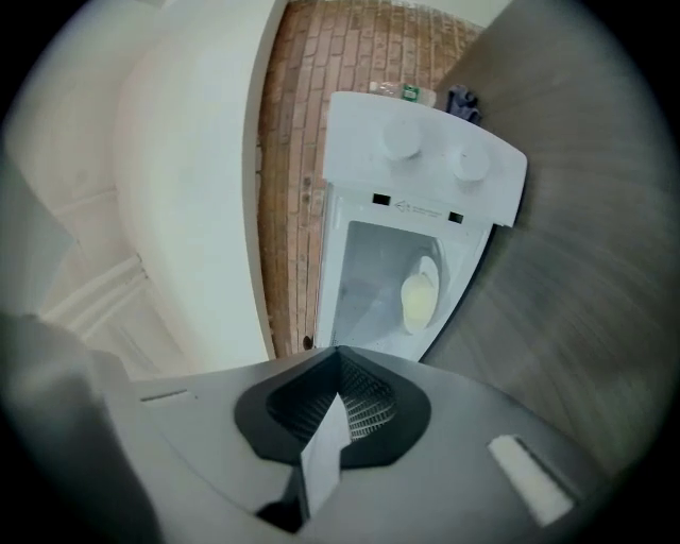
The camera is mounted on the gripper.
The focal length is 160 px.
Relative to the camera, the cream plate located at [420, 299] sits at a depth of 29.9 cm.
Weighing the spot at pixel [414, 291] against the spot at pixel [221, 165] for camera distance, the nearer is the spot at pixel [414, 291].
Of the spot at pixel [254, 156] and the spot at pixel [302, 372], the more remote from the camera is the spot at pixel [254, 156].
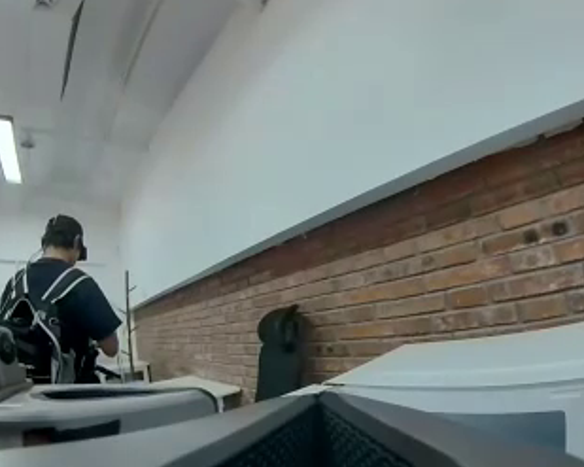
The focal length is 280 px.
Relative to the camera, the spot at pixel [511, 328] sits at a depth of 56.2 cm.
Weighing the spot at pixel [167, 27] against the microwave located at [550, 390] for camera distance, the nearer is the microwave located at [550, 390].
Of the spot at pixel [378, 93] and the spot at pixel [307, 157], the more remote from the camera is the spot at pixel [307, 157].
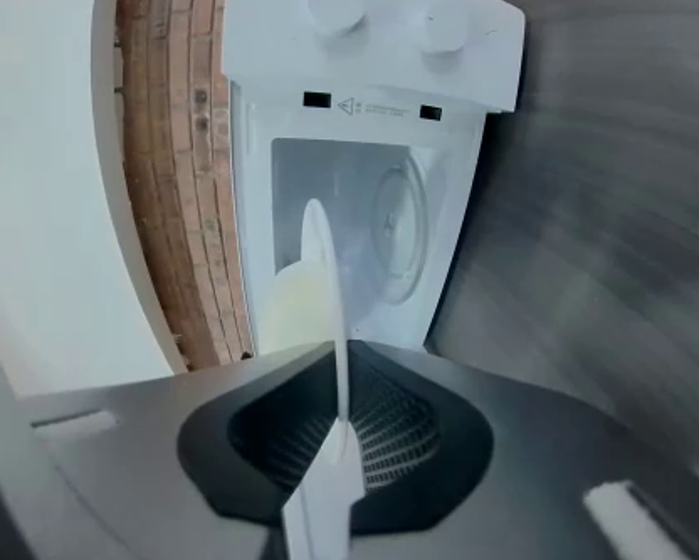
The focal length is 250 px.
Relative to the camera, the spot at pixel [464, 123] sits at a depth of 19.5 cm.
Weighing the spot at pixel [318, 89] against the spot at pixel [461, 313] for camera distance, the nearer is the spot at pixel [318, 89].
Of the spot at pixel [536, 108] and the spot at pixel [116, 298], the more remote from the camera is the spot at pixel [116, 298].
